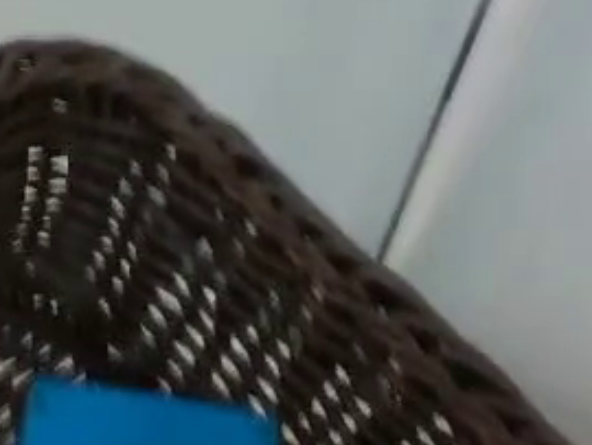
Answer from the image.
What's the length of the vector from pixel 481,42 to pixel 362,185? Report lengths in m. 0.094
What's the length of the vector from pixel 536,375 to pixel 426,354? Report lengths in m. 0.193
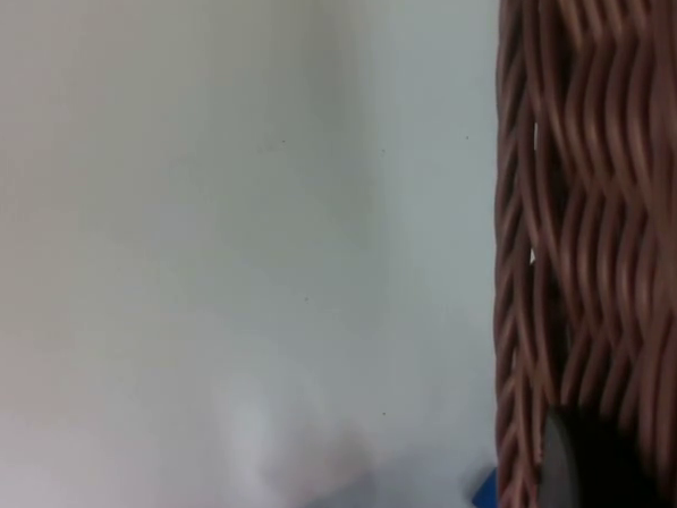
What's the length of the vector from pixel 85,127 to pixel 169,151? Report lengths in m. 0.038
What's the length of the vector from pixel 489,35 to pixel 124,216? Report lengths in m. 0.233
